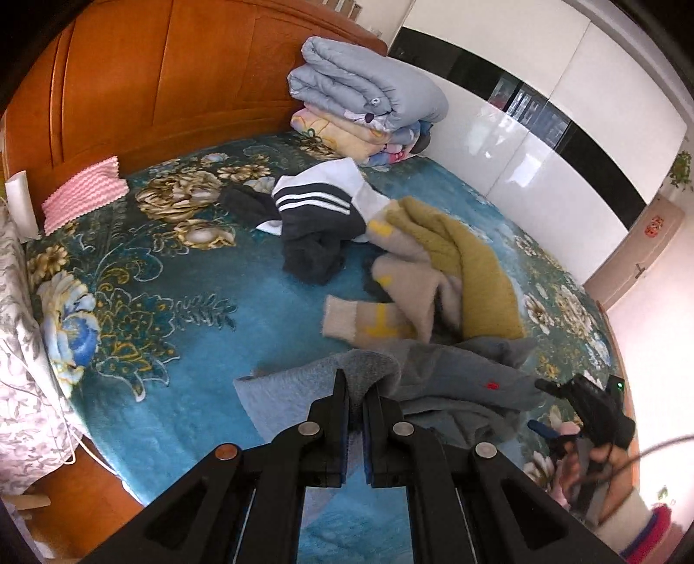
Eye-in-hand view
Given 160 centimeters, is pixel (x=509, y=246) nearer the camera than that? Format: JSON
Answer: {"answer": true}
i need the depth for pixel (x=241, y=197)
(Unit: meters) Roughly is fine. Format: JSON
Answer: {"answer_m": 0.50}
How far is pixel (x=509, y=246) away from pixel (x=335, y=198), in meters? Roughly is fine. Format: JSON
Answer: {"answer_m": 0.87}
